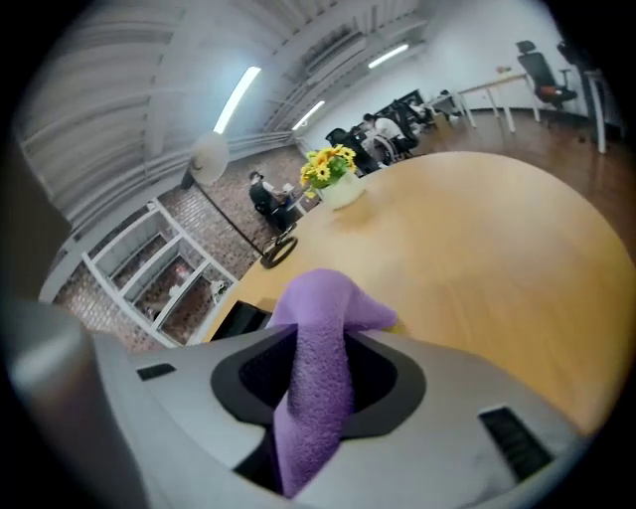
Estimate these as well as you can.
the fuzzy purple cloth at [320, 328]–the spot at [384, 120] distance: 8.9 ft
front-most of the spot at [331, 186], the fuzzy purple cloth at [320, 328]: the fuzzy purple cloth at [320, 328]
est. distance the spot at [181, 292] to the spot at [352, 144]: 8.0 ft
